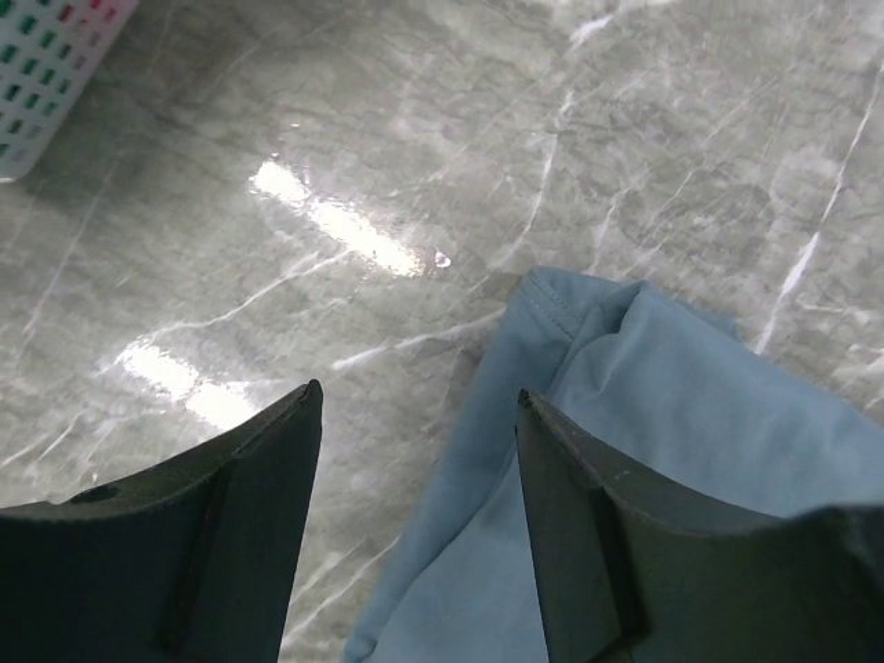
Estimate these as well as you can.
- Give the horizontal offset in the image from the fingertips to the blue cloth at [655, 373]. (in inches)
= right: 3
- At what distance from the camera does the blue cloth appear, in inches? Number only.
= 8
